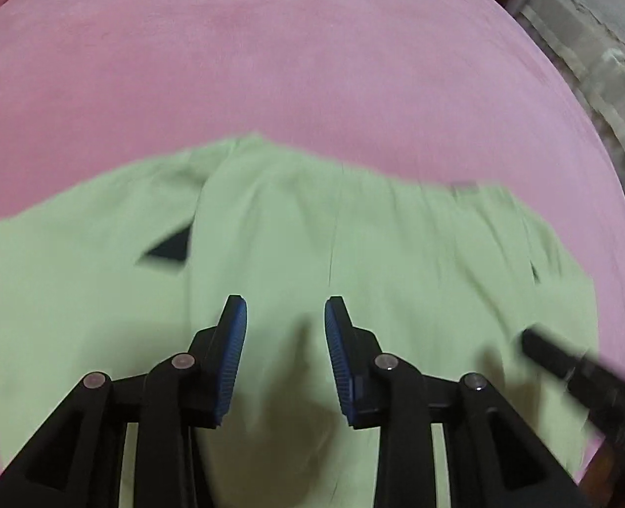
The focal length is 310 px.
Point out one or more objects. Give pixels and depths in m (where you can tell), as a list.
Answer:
- small black triangle (168, 251)
- pink bed (294, 58): 0.262 m
- light green garment (344, 231)

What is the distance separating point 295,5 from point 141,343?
0.429m

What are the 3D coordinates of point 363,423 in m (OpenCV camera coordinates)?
(0.014, 0.046, 0.072)

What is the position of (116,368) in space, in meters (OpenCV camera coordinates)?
(-0.101, 0.063, 0.129)

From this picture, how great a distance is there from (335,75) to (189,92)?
14.3 cm

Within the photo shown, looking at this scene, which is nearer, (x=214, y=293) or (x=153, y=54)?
(x=214, y=293)

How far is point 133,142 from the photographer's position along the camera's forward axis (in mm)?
186

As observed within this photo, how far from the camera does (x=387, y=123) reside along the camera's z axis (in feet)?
0.834

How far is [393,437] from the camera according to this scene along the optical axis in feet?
0.185

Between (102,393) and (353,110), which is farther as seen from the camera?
(353,110)

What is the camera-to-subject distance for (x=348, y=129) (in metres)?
0.238

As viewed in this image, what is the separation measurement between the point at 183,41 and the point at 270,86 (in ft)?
0.393

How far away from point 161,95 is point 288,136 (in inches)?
4.53

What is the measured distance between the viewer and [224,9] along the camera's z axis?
0.276 m

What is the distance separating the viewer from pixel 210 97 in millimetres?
217

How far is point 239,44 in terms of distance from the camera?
0.828 feet

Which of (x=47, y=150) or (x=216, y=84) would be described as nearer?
(x=47, y=150)

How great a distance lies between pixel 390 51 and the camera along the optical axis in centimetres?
31.9
